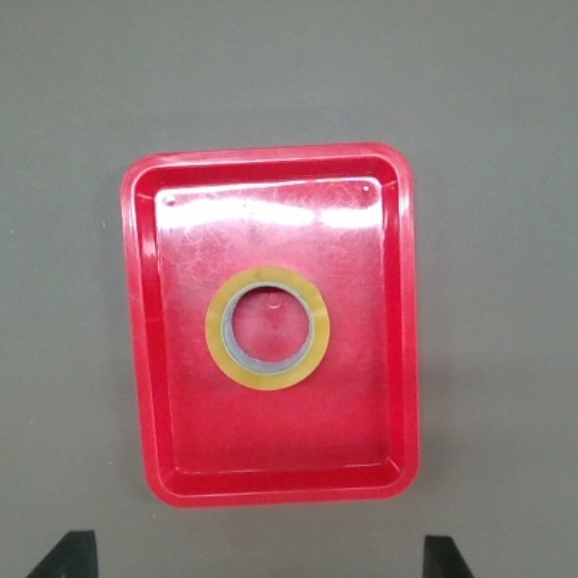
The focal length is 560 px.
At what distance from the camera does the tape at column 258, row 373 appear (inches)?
19.7 in
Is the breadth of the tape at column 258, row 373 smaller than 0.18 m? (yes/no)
yes
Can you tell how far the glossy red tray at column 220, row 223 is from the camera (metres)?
0.532 m
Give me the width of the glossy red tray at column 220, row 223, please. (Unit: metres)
0.264 m
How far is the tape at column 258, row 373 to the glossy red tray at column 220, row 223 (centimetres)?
15.1 cm
